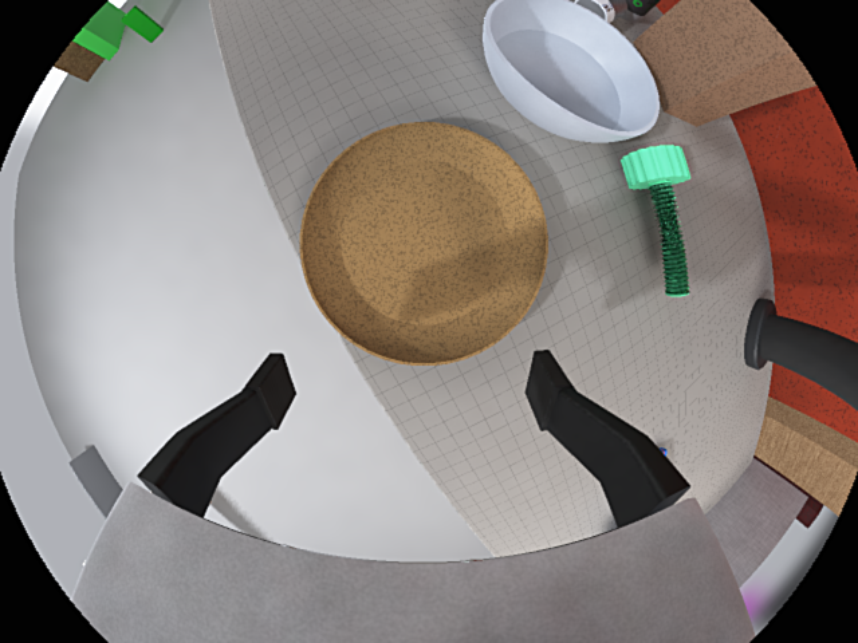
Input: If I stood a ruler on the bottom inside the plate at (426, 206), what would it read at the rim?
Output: 12 millimetres
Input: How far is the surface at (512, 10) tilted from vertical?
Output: 12°
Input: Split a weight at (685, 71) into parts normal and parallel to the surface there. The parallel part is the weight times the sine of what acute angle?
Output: 90°
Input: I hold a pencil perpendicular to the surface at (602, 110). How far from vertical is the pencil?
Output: 0°
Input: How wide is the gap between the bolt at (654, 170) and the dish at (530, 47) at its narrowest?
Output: 8 millimetres
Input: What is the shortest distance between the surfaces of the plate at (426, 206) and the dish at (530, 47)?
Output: 32 millimetres
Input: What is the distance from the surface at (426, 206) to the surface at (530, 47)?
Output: 152 millimetres
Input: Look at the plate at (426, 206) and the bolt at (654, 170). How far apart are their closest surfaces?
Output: 72 millimetres
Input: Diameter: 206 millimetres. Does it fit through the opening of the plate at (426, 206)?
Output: No
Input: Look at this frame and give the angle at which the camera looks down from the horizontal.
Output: 79°
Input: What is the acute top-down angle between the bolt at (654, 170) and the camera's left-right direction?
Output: 76°
